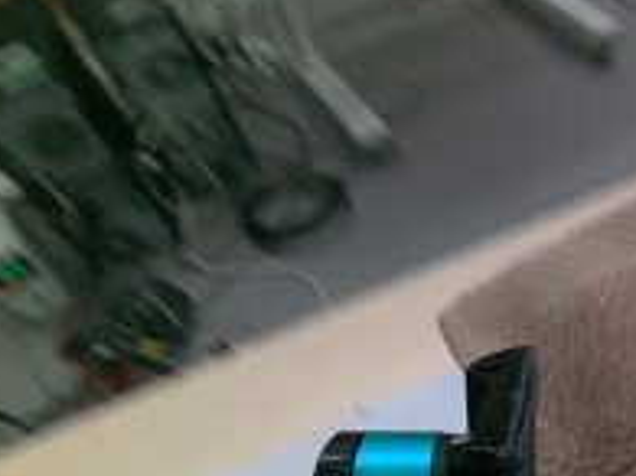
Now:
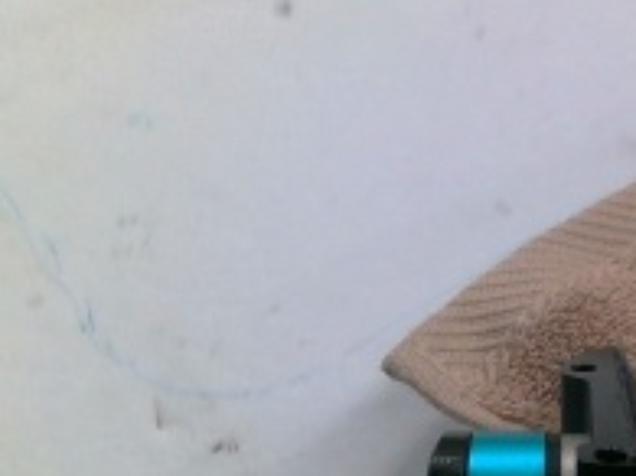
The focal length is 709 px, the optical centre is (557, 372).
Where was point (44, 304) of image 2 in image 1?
out of view
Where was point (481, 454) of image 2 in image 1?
on the gripper
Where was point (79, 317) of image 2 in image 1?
out of view
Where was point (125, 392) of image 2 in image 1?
out of view
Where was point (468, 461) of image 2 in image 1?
on the gripper
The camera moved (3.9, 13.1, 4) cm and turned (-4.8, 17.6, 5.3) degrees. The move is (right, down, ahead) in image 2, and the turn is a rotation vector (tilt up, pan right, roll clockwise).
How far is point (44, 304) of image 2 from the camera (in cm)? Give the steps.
In image 1: out of view, so can't triangulate
Estimated depth ~ 14.8 cm
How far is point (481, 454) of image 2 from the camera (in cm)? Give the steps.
In image 1: it moves with the camera, so can't triangulate
Estimated depth ~ 8.3 cm
